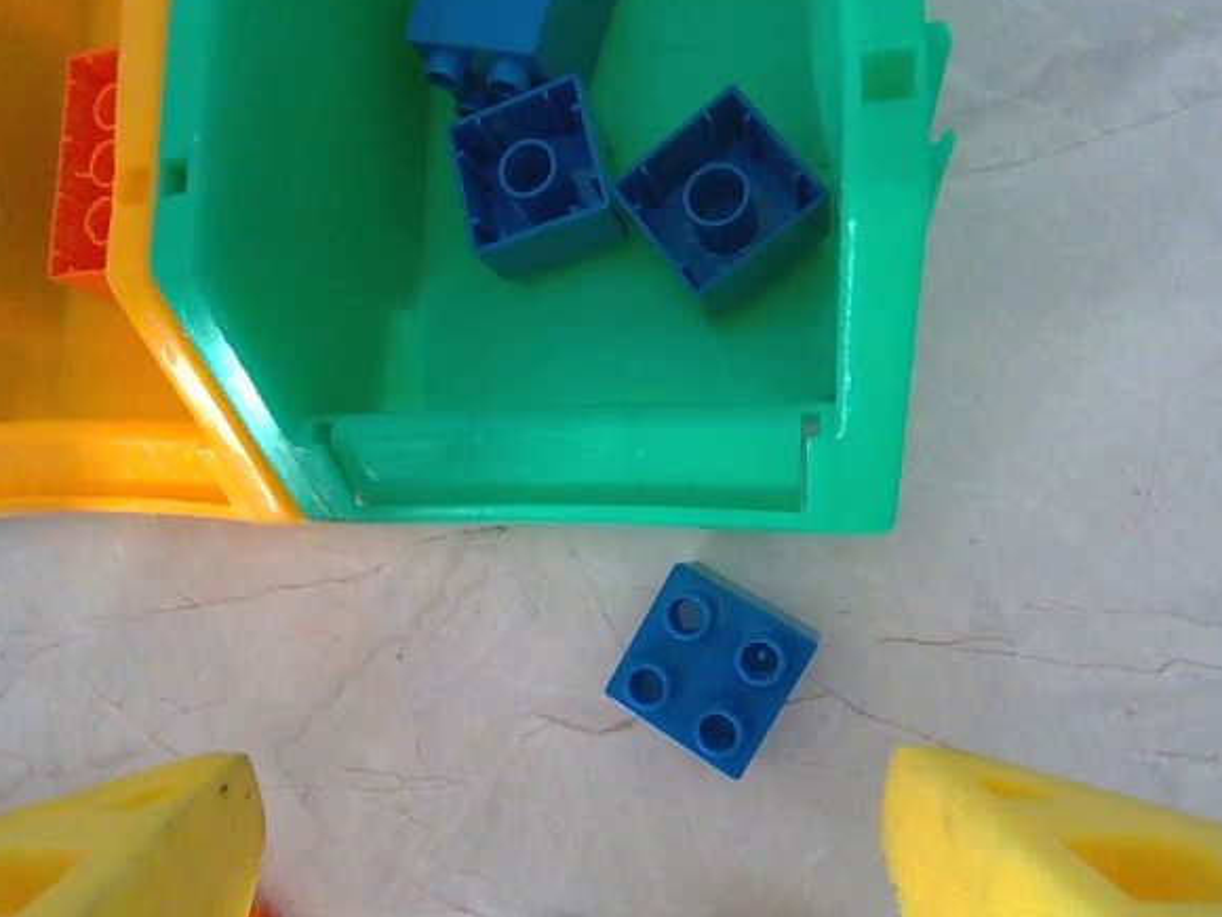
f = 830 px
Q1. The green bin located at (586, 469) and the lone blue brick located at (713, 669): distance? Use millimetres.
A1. ~48 mm

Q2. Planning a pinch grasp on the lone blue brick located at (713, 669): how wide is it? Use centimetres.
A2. ~3.1 cm

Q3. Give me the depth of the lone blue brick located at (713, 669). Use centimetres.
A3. ~16.4 cm

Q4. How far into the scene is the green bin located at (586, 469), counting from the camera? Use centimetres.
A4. ~15.3 cm

